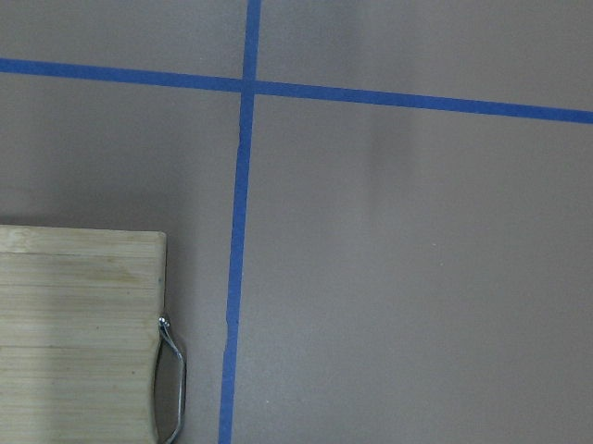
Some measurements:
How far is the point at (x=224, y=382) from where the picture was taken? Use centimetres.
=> ~34.1 cm
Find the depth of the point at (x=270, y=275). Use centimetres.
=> ~34.2 cm
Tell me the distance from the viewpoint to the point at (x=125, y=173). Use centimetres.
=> ~32.8 cm
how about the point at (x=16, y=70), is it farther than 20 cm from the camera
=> yes
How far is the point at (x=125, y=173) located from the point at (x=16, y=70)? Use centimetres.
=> ~10.9 cm
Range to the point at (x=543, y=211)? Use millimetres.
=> ~360 mm
